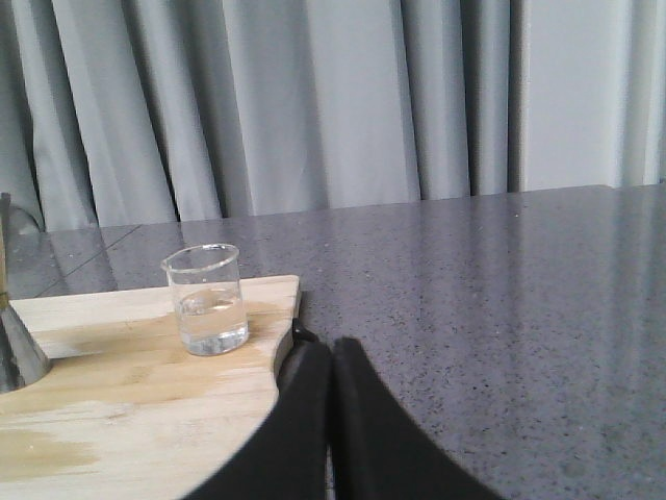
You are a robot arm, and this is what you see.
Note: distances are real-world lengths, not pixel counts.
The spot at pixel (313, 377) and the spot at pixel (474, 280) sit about 372 mm from each other.
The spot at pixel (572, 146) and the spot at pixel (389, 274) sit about 396 mm from each other.
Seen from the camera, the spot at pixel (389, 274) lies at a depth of 480 mm.
